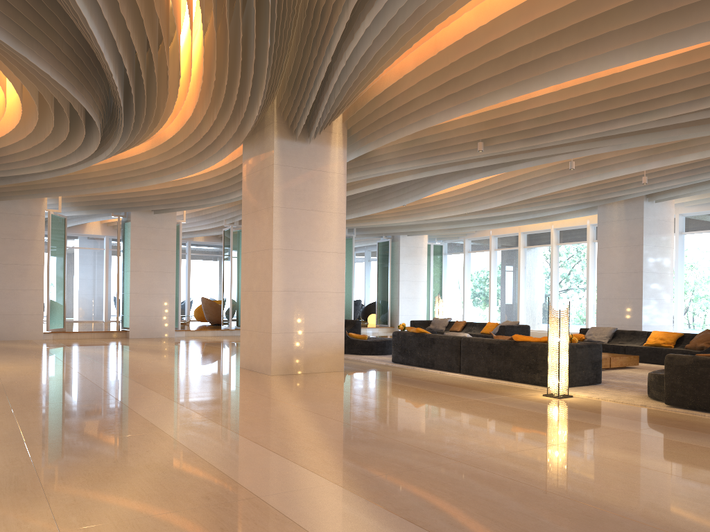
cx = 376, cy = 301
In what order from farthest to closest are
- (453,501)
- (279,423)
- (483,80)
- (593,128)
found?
1. (593,128)
2. (483,80)
3. (279,423)
4. (453,501)

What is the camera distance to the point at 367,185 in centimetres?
1311

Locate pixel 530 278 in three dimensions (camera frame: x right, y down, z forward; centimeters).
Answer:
(513, -78, 2051)

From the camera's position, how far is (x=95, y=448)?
455 cm

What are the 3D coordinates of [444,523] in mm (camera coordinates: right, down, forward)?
(342, 1119, 3098)

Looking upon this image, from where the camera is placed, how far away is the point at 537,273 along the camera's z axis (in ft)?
66.5

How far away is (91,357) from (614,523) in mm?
10556

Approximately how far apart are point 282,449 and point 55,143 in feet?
27.7

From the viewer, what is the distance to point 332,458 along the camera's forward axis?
4.34 meters

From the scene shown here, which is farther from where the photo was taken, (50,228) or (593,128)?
(50,228)

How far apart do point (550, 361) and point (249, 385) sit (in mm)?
3819

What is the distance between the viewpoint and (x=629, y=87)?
25.1 ft

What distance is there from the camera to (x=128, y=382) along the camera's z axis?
8120mm

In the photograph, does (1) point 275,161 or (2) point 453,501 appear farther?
(1) point 275,161

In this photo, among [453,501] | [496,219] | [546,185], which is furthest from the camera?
[496,219]

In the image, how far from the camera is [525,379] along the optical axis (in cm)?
835

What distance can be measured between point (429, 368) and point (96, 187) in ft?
28.9

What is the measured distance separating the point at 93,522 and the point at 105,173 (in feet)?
38.5

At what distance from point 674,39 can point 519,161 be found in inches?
201

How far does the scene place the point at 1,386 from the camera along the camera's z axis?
24.9 feet

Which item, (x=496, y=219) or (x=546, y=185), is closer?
(x=546, y=185)

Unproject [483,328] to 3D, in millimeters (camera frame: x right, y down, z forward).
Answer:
(2778, 705, 15916)

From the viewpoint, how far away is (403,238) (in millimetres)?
22237
